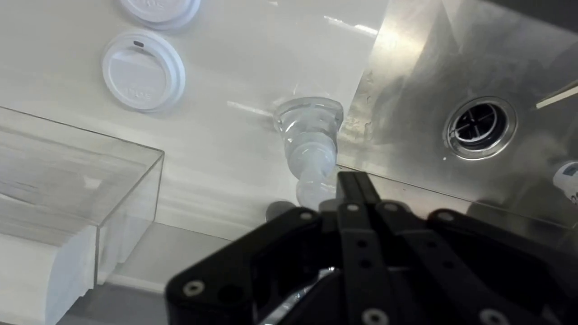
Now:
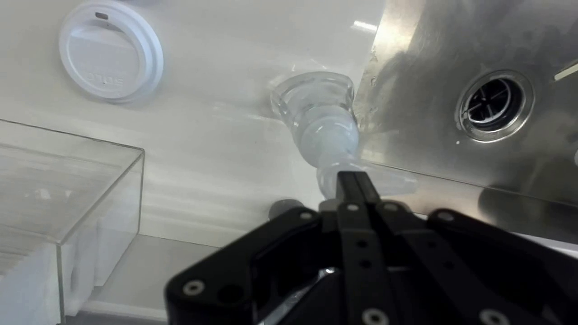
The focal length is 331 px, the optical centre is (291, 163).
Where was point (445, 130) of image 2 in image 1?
[433, 147]
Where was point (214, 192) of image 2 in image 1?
[221, 190]
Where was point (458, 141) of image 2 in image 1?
[444, 158]
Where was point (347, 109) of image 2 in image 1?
[329, 136]
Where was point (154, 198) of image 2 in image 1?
[169, 193]
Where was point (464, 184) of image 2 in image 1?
[452, 197]
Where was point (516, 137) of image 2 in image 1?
[500, 158]
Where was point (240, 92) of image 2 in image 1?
[247, 109]
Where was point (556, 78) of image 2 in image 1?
[538, 106]
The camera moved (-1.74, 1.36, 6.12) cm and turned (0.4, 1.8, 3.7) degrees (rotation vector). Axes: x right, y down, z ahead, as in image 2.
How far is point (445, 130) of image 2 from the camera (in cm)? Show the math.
Match in image 1: (433, 147)
Lens distortion: small
Without the rotation = (433, 147) rotated by (-0.4, -1.8, -3.7) degrees = (420, 141)
Shift in x = 420 - 445 = -25 px
Pixels from centre = 420 - 291 = 129 px
Depth = (focal length * move right - pixels from centre * move ahead) / shift = (331 * (-1.74) - 129 * 6.12) / (-25) = (-575.94 - 789.48) / (-25) = -1365.42 / (-25) = 54.6 cm
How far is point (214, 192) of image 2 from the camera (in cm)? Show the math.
Match in image 1: (221, 190)
Lens distortion: small
Without the rotation = (221, 190) rotated by (-0.4, -1.8, -3.7) degrees = (212, 197)
Shift in y = 197 - 192 = 5 px, too small to triangulate
Depth ≈ 38.4 cm
